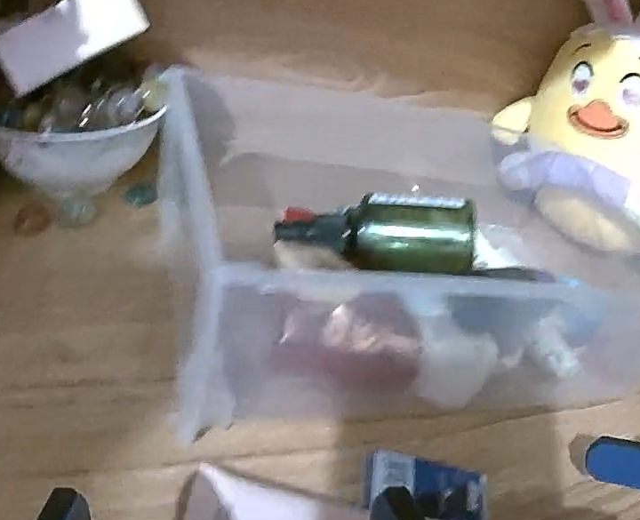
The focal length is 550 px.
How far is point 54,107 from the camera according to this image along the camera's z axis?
0.771 ft

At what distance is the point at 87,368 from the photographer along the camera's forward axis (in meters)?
0.193

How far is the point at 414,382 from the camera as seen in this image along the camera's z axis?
0.199 meters

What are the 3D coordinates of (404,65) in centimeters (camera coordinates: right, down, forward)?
(6.7, -14.8, 39.4)

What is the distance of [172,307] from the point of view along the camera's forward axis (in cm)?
23.3

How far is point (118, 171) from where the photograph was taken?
0.874 feet

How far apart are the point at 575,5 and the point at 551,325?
348mm

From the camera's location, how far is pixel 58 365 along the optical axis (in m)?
0.190

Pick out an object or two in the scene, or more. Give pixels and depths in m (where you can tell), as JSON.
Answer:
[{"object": "yellow plush chick", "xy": [613, 140], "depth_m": 0.337}, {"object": "dark green bottle", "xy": [412, 225], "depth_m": 0.236}, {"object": "clear plastic bin", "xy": [412, 355]}, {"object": "small blue box", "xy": [427, 487]}]

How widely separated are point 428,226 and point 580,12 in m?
0.324

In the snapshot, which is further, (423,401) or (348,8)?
(348,8)

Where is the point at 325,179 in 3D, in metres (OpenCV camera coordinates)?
(0.004, -0.047, 0.313)

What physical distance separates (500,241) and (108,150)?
0.256m

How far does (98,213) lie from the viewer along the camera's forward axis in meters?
0.275

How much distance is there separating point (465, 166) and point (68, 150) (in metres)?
0.230

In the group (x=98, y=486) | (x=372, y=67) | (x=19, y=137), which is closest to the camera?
(x=98, y=486)

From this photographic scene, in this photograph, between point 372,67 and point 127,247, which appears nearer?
point 127,247

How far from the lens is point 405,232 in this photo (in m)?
0.236
